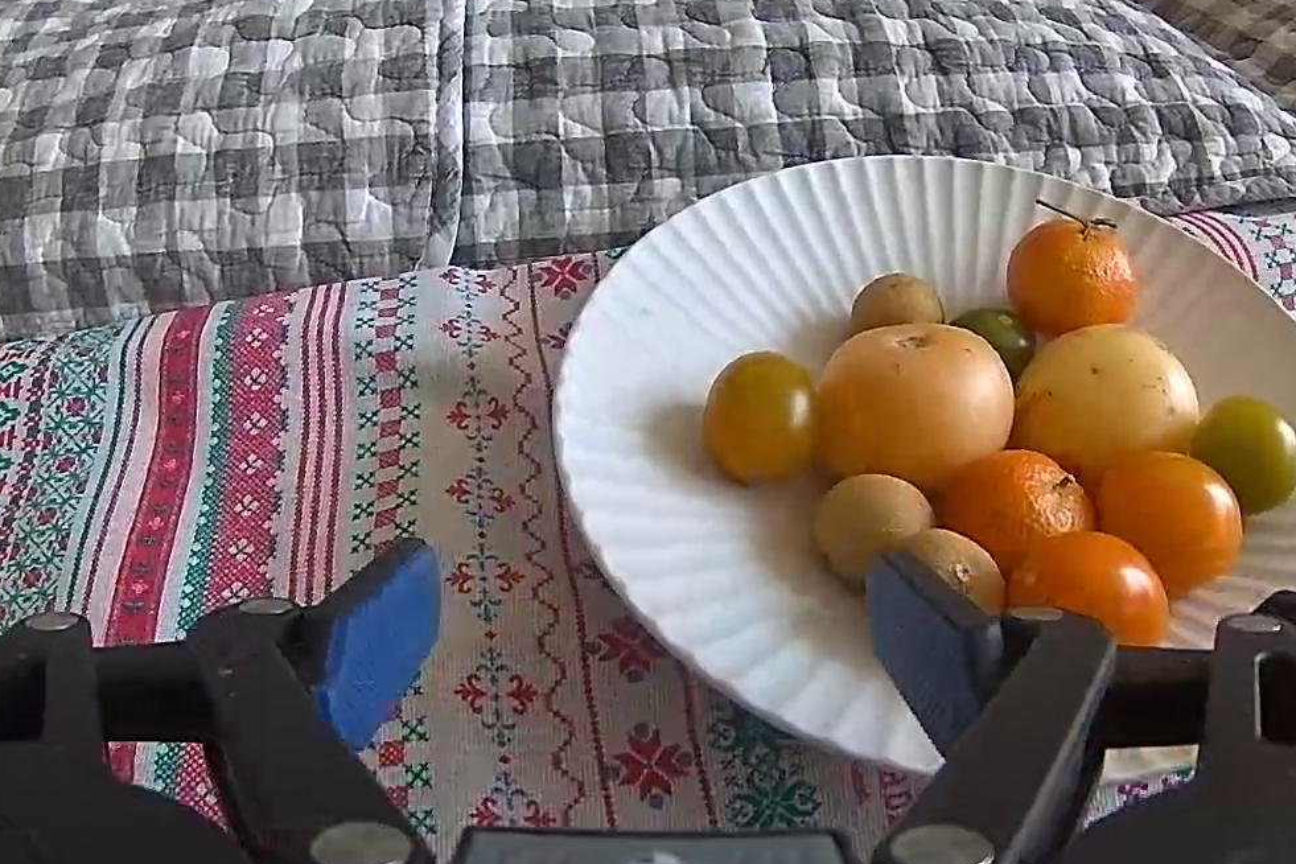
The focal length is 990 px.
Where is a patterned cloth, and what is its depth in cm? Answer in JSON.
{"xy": [24, 490], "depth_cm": 25.3}
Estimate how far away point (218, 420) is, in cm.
27.3
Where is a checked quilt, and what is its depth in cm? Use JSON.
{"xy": [447, 68], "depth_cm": 33.2}
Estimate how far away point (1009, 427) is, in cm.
23.1
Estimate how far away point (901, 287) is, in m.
0.26
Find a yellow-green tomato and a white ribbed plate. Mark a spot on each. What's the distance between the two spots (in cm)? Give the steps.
Yellow-green tomato: pixel (760, 418), depth ≈ 22.8 cm
White ribbed plate: pixel (645, 411), depth ≈ 24.1 cm
Gap in the image plane ≈ 2.7 cm
Depth gap = 24.1 − 22.8 = 1.3 cm
Straight-line distance = √(gap in the image plane² + depth gap²) = √(2.7² + 1.3²) = 3.0 cm
